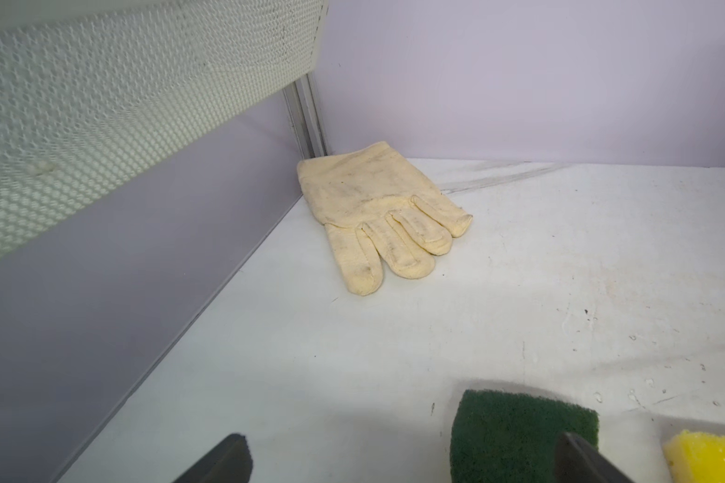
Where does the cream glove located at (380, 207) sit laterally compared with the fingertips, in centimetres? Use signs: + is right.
-2.6
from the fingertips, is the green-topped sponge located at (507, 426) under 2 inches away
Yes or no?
no
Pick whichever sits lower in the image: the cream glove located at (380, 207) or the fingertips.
the fingertips
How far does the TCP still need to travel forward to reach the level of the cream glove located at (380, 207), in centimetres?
26.2
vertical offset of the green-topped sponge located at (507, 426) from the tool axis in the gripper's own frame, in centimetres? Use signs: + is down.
4.6
